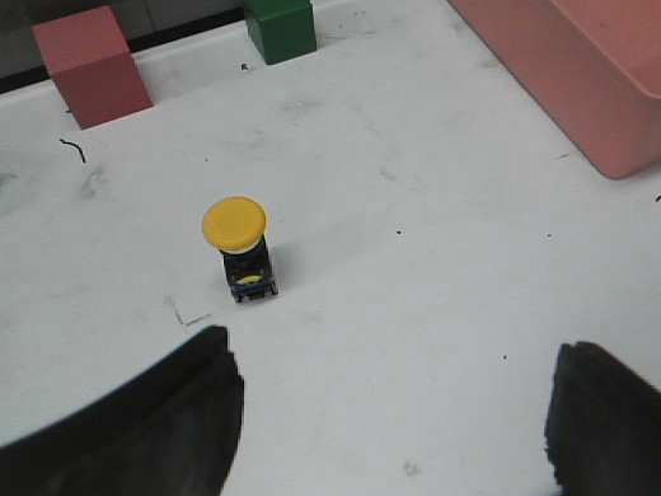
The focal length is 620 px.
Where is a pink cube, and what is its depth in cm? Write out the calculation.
Pixel: (83, 46)
Opposite edges: (55, 82), (129, 51)
Size in the image = √((129 − 55)² + (82 − 51)²) = 80 px
Physical size ≈ 5.6 cm
Distance from the camera = focal length × physical size / size in the image = 620 × 5.6 / 80 = 43.4 cm
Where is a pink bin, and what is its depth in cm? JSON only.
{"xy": [645, 54], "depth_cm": 57.1}
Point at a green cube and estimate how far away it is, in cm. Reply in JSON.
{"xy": [277, 5], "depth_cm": 52.0}
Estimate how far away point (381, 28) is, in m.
0.583
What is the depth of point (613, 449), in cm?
9.1
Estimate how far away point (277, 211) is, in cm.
46.8
